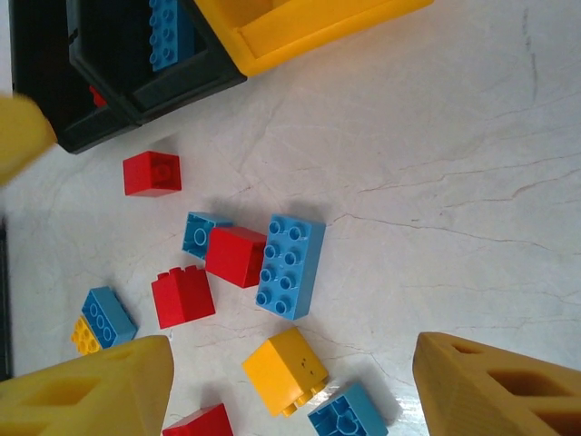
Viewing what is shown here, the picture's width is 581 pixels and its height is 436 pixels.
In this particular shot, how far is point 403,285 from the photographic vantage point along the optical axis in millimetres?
206

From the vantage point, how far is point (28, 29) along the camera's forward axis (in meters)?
0.35

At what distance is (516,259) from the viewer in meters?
0.17

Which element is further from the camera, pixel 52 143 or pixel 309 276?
pixel 309 276

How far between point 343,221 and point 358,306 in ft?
0.18

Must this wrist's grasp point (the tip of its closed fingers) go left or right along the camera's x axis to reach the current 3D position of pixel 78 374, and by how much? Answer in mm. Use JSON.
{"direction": "left", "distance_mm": 43}

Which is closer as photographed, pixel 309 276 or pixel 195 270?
pixel 309 276

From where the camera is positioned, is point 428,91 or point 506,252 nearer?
point 506,252

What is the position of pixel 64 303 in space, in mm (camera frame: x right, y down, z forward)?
(-275, 105, 440)

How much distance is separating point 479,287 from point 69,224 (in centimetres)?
44.4

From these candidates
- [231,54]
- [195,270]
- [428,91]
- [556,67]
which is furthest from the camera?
[195,270]

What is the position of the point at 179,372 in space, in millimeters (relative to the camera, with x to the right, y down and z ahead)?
(-96, 137, 317)

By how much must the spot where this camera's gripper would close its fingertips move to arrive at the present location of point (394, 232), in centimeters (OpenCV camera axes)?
(6.2, -2.7, 11.6)

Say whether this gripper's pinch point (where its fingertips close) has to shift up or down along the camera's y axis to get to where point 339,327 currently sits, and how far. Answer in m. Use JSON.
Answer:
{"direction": "down", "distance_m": 0.034}

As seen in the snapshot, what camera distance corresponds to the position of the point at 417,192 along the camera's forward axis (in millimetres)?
202

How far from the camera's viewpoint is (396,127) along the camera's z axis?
0.684 ft

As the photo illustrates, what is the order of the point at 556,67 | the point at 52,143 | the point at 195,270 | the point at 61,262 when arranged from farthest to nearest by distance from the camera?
the point at 61,262 → the point at 195,270 → the point at 556,67 → the point at 52,143

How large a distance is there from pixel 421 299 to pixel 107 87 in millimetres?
275

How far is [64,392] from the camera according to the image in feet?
0.23

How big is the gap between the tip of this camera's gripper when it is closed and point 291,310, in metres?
0.14

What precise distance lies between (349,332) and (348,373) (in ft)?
0.09

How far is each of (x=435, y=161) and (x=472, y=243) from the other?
4.9 centimetres

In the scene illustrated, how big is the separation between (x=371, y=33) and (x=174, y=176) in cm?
19.3

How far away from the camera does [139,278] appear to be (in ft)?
1.15

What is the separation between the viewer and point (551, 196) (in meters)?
0.17

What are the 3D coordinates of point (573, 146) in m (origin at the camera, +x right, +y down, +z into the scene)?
(0.132, -0.033, 0.162)

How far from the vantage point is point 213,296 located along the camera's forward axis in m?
0.29
